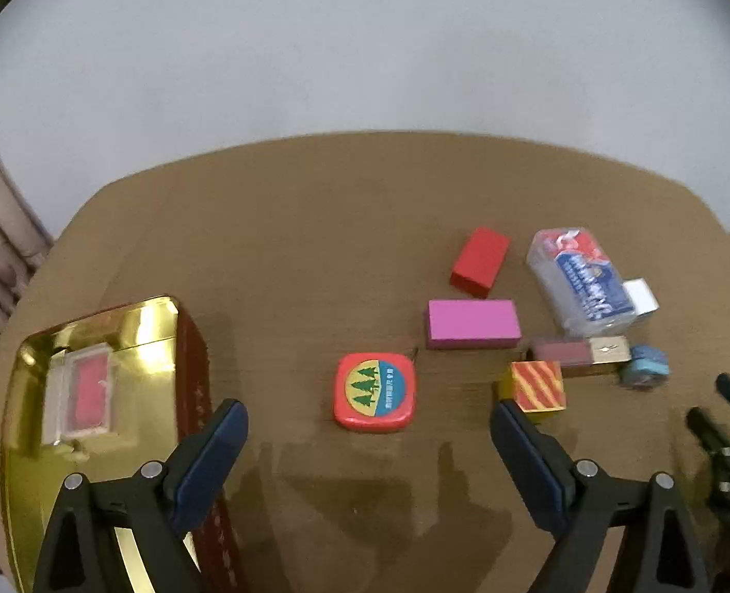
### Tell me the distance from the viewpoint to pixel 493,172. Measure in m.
0.313 m

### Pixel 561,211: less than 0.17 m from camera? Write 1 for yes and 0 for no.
0

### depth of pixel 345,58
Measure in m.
0.321 m

